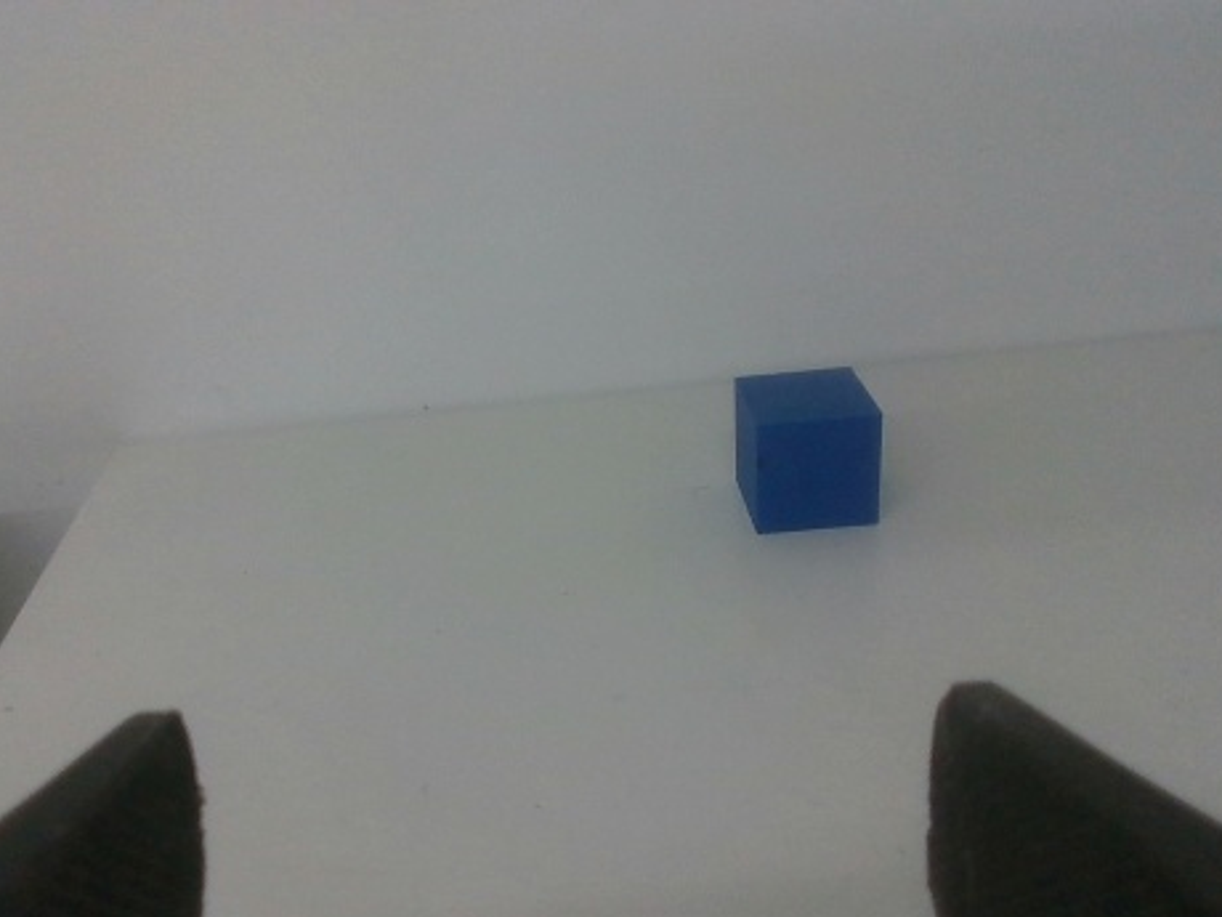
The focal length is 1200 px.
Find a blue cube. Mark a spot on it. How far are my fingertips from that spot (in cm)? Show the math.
Where the fingertips would meet: at (587, 773), depth ≈ 11.9 cm
Blue cube: at (811, 423), depth ≈ 47.2 cm
Forward = object depth - fingertip depth = 47.2 - 11.9 = 35.3 cm
Right of the fingertips ≈ 9.9 cm
Down from the fingertips ≈ -5.2 cm
Total distance = √(forward² + right² + down²) = √(35.3² + 9.9² + (-5.2)²) = 37.0 cm
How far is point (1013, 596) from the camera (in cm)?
43.9
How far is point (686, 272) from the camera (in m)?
0.612
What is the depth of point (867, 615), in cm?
43.8
